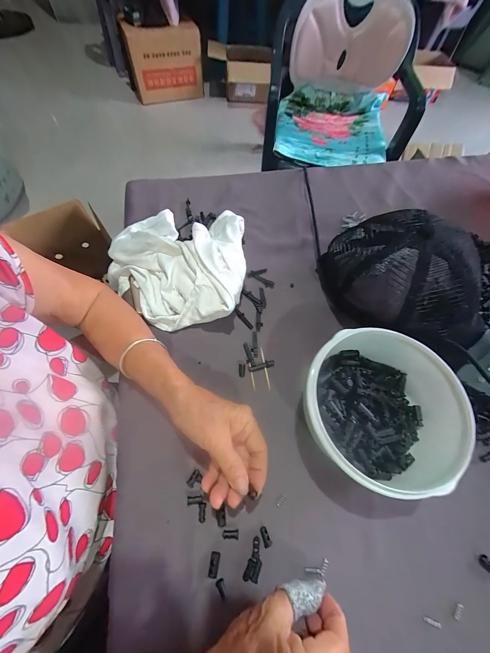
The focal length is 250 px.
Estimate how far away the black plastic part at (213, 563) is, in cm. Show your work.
Edge pixels: (216, 551), (211, 578)
Real size ≈ 2.8 cm
Size in the image = sqrt((216 - 211)^2 + (578 - 551)^2) = 27 px
Depth = focal length * real size / size in the image = 250 * 2.8 / 27 = 25.9 cm
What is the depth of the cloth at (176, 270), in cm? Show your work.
Edge pixels: (107, 271), (245, 271)
Real size ≈ 21.3 cm
Size in the image = 245 - 107 = 138 px
Depth = focal length * real size / size in the image = 250 * 21.3 / 138 = 38.6 cm
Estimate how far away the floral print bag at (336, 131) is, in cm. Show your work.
Edge pixels: (274, 137), (384, 137)
Real size ≈ 37.9 cm
Size in the image = 384 - 274 = 110 px
Depth = focal length * real size / size in the image = 250 * 37.9 / 110 = 86.1 cm
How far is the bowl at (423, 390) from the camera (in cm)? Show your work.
Edge pixels: (303, 413), (473, 414)
Real size ≈ 19.6 cm
Size in the image = sqrt((473 - 303)^2 + (414 - 413)^2) = 170 px
Depth = focal length * real size / size in the image = 250 * 19.6 / 170 = 28.8 cm
